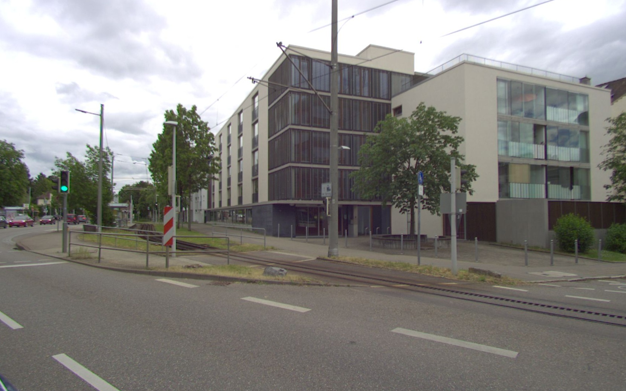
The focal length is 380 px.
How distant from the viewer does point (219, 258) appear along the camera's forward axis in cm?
1287

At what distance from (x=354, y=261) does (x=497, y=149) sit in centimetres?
1699

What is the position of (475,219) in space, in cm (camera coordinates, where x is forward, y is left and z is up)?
(2304, -978, -143)

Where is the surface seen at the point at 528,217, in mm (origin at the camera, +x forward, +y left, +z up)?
(19787, -11128, -1132)

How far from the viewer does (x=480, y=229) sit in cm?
2274

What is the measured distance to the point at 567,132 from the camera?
29069mm

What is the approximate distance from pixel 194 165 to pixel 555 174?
31260 millimetres

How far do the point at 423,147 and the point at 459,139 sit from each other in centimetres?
276

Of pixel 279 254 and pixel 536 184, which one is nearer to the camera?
pixel 279 254

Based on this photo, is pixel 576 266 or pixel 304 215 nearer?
pixel 576 266

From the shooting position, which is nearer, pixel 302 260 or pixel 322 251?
pixel 302 260

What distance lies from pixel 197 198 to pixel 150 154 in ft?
71.1

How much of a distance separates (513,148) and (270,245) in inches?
709

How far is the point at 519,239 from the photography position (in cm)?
2020

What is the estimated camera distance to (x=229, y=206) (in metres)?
40.5

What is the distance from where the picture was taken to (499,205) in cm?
2127

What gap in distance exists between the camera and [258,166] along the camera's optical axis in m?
35.3

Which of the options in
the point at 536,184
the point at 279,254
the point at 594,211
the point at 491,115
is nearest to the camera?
the point at 279,254

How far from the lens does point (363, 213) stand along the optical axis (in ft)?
103

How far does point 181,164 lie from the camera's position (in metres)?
37.6

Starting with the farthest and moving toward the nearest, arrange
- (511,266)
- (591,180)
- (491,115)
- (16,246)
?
(591,180), (491,115), (16,246), (511,266)

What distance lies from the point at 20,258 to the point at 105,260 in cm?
300

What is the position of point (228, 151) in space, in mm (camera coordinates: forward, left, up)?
(49628, 11170, 5642)
